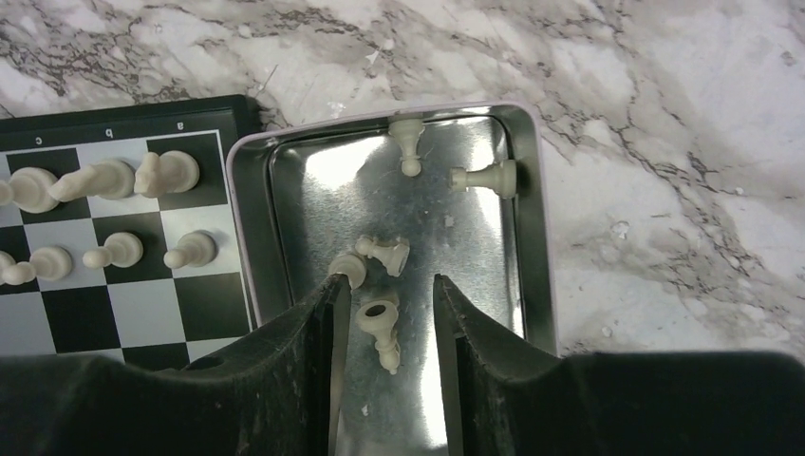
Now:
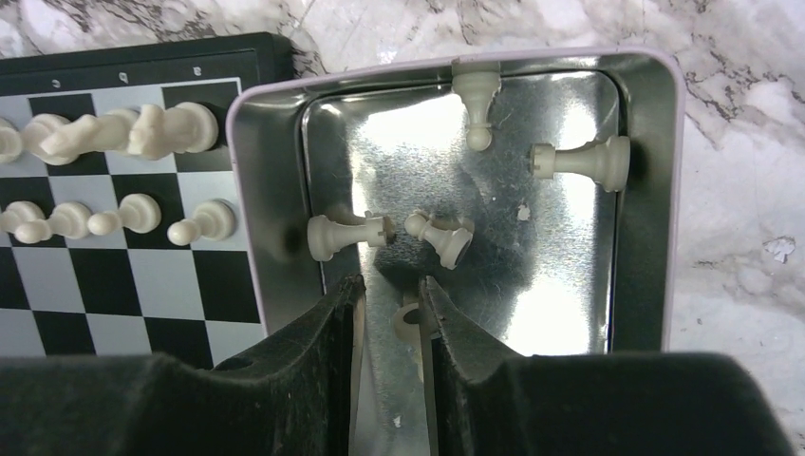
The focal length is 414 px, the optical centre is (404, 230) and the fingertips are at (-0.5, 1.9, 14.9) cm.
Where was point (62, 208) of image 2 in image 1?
[41, 252]
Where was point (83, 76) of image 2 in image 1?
[66, 133]
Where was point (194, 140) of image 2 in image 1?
[181, 181]
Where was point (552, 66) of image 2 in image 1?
[458, 113]
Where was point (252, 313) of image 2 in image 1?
[232, 328]
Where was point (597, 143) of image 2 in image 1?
[494, 165]
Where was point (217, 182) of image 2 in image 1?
[199, 216]
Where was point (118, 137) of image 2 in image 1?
[109, 182]
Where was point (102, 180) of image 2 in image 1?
[82, 224]
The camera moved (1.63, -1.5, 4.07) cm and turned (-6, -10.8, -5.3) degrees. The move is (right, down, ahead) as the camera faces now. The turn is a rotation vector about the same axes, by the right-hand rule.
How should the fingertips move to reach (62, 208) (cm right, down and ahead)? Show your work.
Match in image 1: (41, 252)
Lens distortion: small
With the camera's turn undone = (41, 252) rotated by (6, 10.8, 5.3) degrees = (161, 182)
Parallax in x = 161 - 62 = 99 px
Pixels from centre = 161 - 404 = -243 px
Depth = (focal length * move right - pixels from centre * move ahead) / parallax = (414 * 1.63 - (-243) * 4.07) / 99 = (674.82 - (-989.01)) / 99 = 1663.83 / 99 = 16.8 cm
Right of the camera ≈ -14.1 cm
Down from the camera ≈ -0.9 cm
Offset = (right, down, depth) - fingertips = (-14.1, -0.9, 16.8) - (-0.5, 1.9, 14.9) = (-13.6, -2.8, 1.9) cm
Is that point where the fingertips would close? no
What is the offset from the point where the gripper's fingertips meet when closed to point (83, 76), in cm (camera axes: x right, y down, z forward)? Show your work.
Match in image 1: (66, 133)
Lens distortion: small
With the camera's turn undone = (66, 133) rotated by (6, 10.8, 5.3) degrees = (183, 76)
Parallax in x = 183 - 83 = 100 px
Pixels from centre = 183 - 404 = -221 px
Depth = (focal length * move right - pixels from centre * move ahead) / parallax = (414 * 1.63 - (-221) * 4.07) / 100 = (674.82 - (-899.47)) / 100 = 1574.29 / 100 = 15.7 cm
Right of the camera ≈ -12.4 cm
Down from the camera ≈ -5.9 cm
Offset = (right, down, depth) - fingertips = (-12.4, -5.9, 15.7) - (-0.5, 1.9, 14.9) = (-11.9, -7.8, 0.8) cm
Is that point where the fingertips would close? no
